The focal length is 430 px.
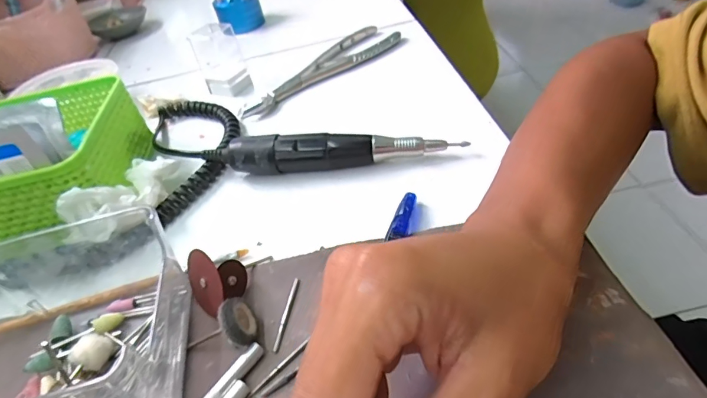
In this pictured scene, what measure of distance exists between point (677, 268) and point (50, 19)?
1.326 meters

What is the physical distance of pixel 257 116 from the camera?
0.394m

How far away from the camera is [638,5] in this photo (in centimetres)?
207.3

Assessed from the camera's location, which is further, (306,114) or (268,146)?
(306,114)

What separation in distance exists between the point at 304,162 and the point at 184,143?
13.9 centimetres

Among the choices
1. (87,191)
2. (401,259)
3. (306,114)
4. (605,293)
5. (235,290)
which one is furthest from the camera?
(306,114)

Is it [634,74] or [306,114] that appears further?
[306,114]

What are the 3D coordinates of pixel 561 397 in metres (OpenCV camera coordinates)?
(0.087, 0.082, 0.181)

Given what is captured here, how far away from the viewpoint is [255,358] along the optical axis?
0.704 feet

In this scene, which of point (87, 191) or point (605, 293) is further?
point (87, 191)

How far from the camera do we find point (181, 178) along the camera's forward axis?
1.165 feet

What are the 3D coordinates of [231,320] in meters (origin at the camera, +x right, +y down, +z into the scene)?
(-0.060, 0.060, 0.213)

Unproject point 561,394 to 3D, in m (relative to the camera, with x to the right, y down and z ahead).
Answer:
(0.087, 0.082, 0.181)

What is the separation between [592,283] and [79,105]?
0.404 metres

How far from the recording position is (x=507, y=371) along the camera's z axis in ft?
0.428

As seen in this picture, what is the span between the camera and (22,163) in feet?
0.868

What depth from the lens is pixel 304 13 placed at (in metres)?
0.770

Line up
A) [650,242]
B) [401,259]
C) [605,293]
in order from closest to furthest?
[401,259]
[605,293]
[650,242]

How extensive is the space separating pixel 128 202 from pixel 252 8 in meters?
0.372

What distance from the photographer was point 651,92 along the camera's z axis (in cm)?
27.8

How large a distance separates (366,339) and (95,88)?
1.168ft

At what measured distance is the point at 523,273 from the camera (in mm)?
148

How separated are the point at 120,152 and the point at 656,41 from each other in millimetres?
380
